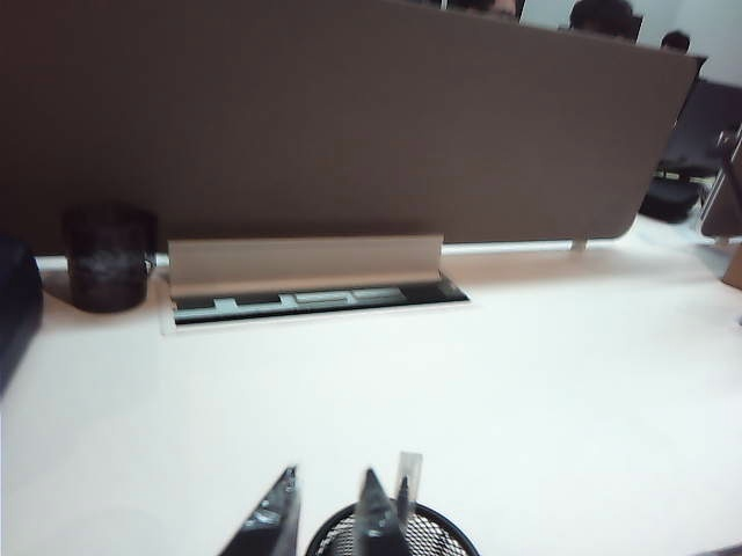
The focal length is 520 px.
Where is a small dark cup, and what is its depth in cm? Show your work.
Position in the image: (108, 256)
Edges: (109, 203), (109, 313)
Span in the image = 313 - 203 = 110 px
Real span ~ 11.7 cm
Depth = focal length * real span / span in the image = 520 * 11.7 / 110 = 55.3 cm
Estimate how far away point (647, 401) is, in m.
0.57
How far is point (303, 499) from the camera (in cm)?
39.2
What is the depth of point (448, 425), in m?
0.49
